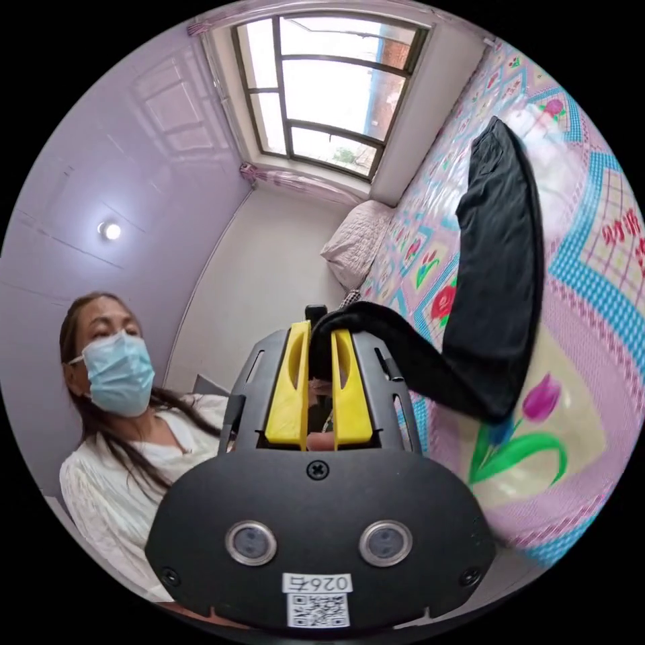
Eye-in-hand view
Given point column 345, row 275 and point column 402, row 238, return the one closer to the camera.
point column 402, row 238
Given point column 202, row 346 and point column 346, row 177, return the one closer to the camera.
point column 346, row 177
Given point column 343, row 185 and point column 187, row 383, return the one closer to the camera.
point column 343, row 185
